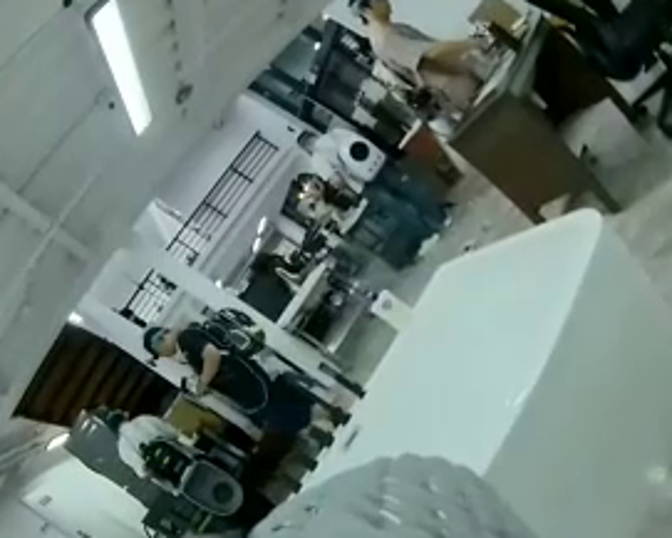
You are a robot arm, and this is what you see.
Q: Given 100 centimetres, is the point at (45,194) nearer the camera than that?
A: No.
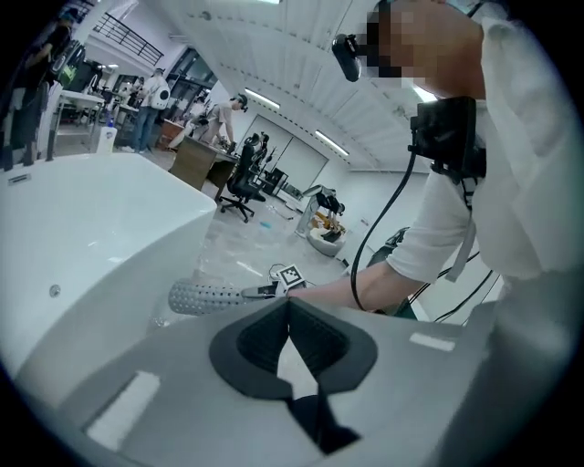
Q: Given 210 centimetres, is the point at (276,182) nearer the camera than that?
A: No.
